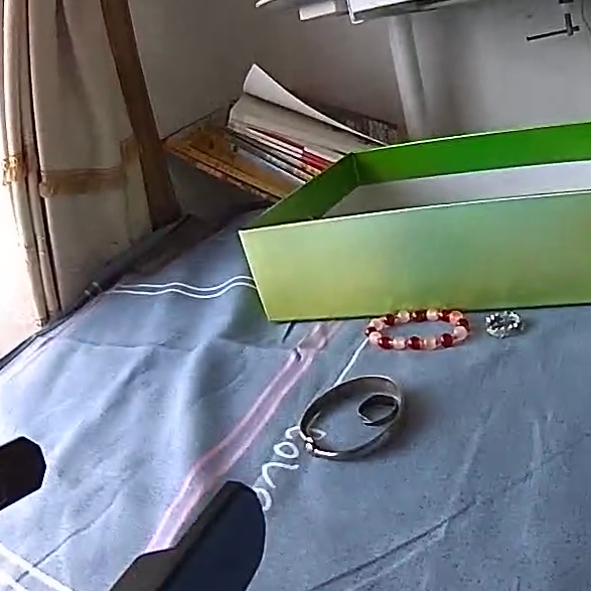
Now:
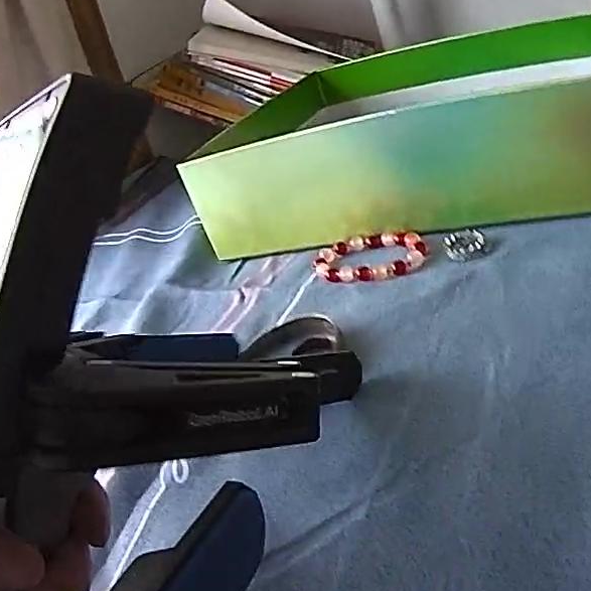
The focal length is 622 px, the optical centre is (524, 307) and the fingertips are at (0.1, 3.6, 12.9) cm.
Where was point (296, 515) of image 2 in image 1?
[380, 537]
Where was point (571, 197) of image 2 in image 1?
out of view
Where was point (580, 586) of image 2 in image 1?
out of view
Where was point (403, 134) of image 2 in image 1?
[447, 224]
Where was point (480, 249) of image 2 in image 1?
[516, 328]
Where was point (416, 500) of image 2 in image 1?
[486, 525]
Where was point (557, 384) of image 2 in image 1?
out of view
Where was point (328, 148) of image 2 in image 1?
[380, 232]
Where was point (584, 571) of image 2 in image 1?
out of view
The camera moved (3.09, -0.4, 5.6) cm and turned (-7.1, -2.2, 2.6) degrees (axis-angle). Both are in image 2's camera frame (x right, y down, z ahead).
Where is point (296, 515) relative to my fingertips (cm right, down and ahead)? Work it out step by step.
In image 1: (380, 537)
Lens distortion: too large to triangulate
Depth ≈ 18.8 cm
Right of the camera ≈ -7.6 cm
Down from the camera ≈ 6.9 cm
From the fingertips = (right, down, depth) − fingertips = (-7.6, 6.9, 18.8) − (0.1, 3.6, 12.9) = (-7.7, 3.3, 5.9) cm
Would the fingertips close on that exact spot? no
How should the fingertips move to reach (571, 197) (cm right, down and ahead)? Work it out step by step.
In image 1: out of view, so can't triangulate
Depth ≈ 31.0 cm
Right of the camera = (x − centre x) × depth / focal length = (571 − 524) × 31.0 / 622 = 2.3 cm
Down from the camera = (y − centre y) × depth / focal length = (197 − 307) × 31.0 / 622 = -5.5 cm
From the fingertips = (right, down, depth) − fingertips = (2.3, -5.5, 31.0) − (0.1, 3.6, 12.9) = (2.2, -9.1, 18.1) cm
Would the fingertips close on that exact spot? no
